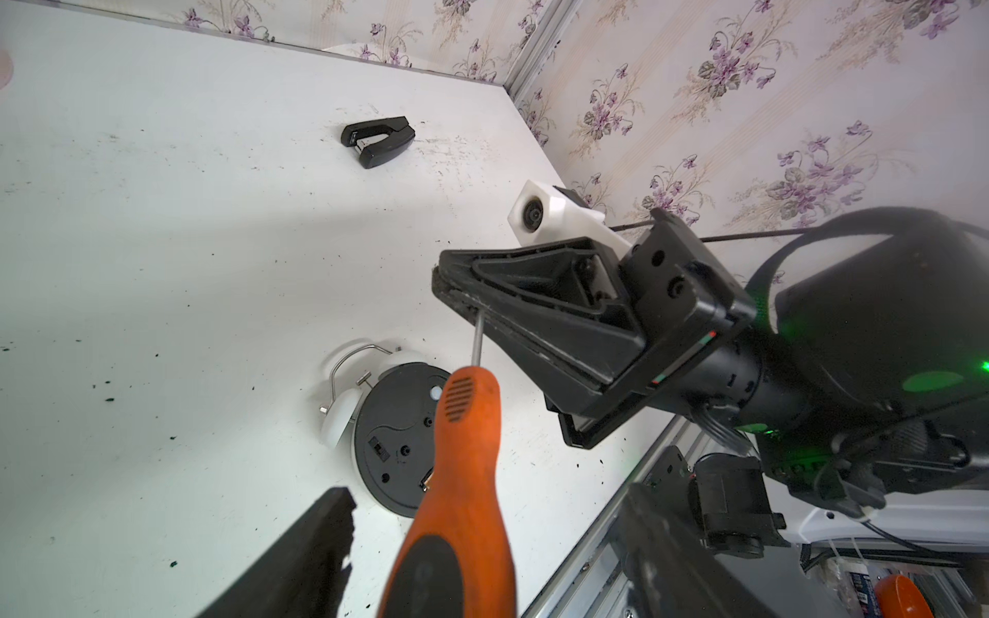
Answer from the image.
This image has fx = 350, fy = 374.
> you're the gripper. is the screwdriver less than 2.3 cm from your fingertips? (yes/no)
No.
